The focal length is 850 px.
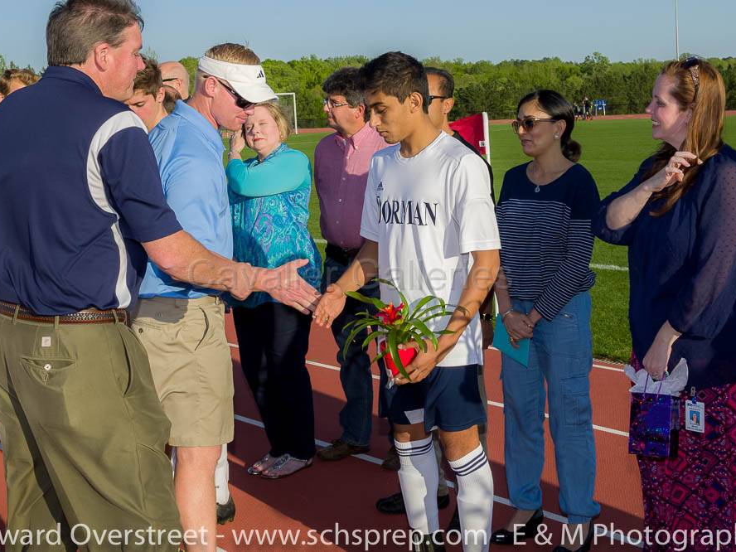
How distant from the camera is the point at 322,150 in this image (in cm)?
566

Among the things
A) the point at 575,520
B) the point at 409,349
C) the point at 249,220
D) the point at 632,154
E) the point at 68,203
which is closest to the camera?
the point at 68,203

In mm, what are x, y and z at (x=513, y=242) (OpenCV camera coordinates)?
(728, -168, 4281)

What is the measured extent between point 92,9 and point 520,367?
259cm

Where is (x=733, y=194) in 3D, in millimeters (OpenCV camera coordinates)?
(1311, -293, 3080)

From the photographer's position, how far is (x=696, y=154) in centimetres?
316

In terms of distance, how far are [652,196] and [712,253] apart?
0.38 m

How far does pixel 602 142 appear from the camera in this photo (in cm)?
3668

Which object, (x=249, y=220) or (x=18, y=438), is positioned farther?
(x=249, y=220)

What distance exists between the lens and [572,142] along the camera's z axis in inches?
169

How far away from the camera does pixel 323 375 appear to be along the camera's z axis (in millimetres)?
7388

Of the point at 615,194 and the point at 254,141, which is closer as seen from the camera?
the point at 615,194

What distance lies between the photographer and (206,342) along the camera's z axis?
12.6 ft

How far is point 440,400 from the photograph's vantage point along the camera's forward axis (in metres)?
3.52

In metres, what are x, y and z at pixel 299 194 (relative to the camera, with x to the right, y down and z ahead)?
(-0.41, -0.49, 5.07)

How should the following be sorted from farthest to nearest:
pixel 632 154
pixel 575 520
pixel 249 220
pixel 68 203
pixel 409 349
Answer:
pixel 632 154 → pixel 249 220 → pixel 575 520 → pixel 409 349 → pixel 68 203

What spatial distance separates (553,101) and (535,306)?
1042mm

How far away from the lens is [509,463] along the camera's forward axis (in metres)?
4.38

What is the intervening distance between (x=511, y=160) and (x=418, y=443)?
27.3m

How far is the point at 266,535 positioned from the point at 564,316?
76.3 inches

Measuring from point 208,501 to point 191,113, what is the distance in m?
1.76

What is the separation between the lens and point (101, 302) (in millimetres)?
3003

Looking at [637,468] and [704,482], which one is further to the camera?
[637,468]
